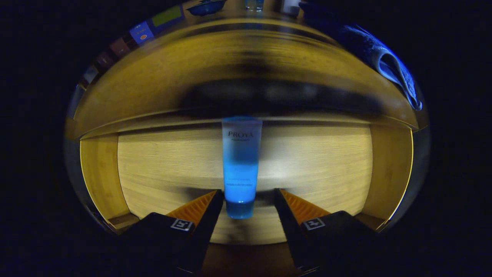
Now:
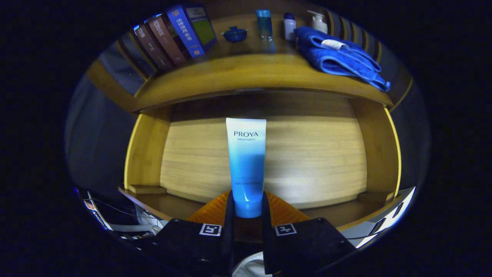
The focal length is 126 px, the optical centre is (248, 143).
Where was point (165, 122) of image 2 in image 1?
[110, 139]
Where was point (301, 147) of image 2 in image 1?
[297, 179]
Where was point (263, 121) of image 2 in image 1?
moved
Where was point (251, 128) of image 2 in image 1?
moved
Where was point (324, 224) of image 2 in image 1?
on the gripper
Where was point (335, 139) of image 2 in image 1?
[344, 161]
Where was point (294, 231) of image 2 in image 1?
on the gripper
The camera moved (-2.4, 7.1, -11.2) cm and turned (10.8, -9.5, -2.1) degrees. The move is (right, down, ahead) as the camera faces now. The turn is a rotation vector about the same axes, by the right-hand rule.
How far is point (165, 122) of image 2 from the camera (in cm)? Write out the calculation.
Match in image 1: (110, 139)
Lens distortion: too large to triangulate
Estimated depth ≈ 27.3 cm
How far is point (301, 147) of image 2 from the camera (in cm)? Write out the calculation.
Match in image 1: (297, 179)
Lens distortion: too large to triangulate
Estimated depth ≈ 23.1 cm
